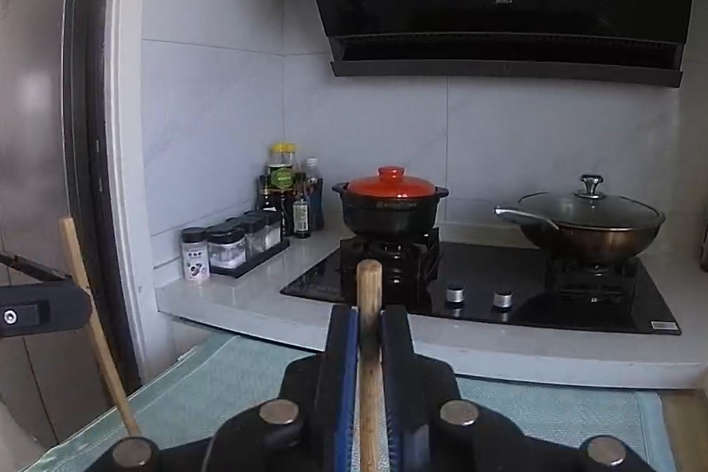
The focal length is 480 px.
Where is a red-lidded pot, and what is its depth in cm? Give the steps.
Position in the image: (388, 205)
Edges: (341, 203), (437, 203)
Apparent size = 437 - 341 = 96 px
Physical size ≈ 20.0 cm
Distance from the camera = focal length × physical size / apparent size = 480 × 20.0 / 96 = 100.0 cm
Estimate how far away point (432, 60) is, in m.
1.112
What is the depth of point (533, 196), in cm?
95.2
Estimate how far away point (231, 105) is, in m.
1.122
